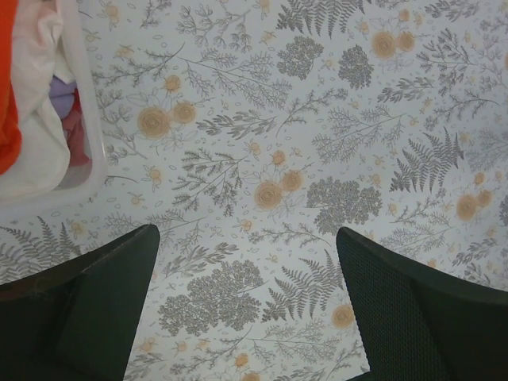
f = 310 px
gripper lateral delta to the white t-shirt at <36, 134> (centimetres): 18.6 to the left
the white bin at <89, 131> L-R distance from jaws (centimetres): 14.5 to the left
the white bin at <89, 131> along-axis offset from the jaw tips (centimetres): 14.3
